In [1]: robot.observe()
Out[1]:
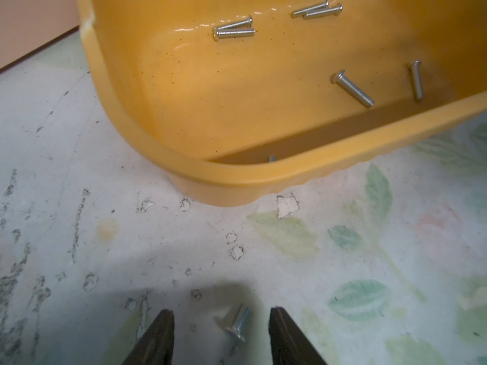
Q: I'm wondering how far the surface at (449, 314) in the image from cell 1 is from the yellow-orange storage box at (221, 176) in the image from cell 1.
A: about 155 millimeters
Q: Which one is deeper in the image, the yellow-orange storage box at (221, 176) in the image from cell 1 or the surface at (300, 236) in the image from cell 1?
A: the surface at (300, 236) in the image from cell 1
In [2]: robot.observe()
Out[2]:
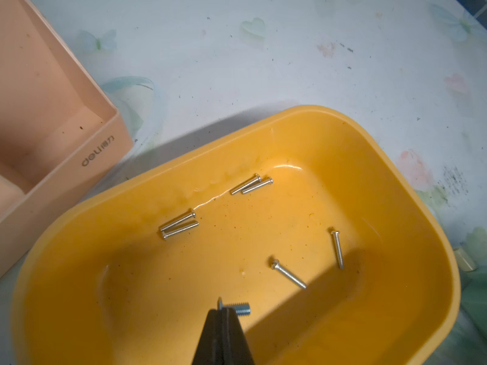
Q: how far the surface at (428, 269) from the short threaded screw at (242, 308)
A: about 135 millimeters
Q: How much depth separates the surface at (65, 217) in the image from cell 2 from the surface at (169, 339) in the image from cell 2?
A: about 41 millimeters
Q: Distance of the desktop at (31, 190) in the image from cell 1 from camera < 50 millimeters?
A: no
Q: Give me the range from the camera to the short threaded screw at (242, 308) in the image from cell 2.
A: about 163 millimeters
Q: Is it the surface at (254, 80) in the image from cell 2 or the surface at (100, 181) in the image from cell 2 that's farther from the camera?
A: the surface at (254, 80) in the image from cell 2
